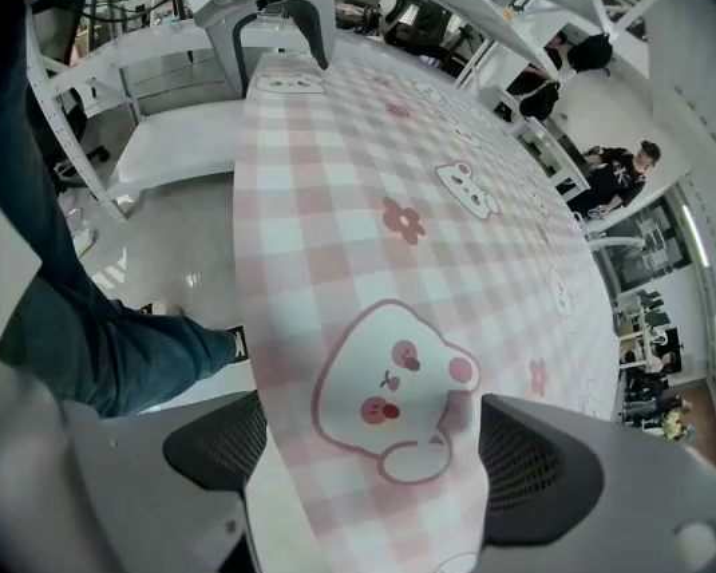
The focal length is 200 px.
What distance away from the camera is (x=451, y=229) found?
14.4 centimetres

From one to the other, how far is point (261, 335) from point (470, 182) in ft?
0.786

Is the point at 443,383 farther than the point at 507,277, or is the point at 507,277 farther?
the point at 507,277

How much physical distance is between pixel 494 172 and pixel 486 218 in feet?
0.466

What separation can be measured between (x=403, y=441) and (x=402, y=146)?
0.226 meters

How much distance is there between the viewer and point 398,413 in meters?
0.082

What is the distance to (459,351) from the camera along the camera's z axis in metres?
0.104

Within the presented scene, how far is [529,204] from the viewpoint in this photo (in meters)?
0.250

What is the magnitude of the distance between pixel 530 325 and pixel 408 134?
226 millimetres

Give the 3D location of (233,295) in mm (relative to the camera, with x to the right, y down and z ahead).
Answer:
(-467, 29, 702)

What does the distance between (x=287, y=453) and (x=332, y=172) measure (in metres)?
0.161

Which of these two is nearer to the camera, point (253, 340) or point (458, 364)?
point (253, 340)

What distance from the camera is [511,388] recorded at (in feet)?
0.354

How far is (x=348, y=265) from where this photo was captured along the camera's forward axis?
0.102 metres

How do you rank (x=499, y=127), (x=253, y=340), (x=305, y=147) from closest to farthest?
(x=253, y=340), (x=305, y=147), (x=499, y=127)

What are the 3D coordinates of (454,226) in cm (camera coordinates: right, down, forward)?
(7.5, -4.8, 14.7)

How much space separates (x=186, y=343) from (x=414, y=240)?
0.568 meters

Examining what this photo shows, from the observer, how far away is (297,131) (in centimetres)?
13.0

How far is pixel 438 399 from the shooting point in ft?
0.295

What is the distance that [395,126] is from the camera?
0.186m

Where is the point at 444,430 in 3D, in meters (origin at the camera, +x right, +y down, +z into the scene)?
(0.044, 0.074, 0.085)

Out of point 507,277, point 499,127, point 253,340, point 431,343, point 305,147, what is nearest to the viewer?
point 253,340

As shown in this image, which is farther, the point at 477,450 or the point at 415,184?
the point at 415,184
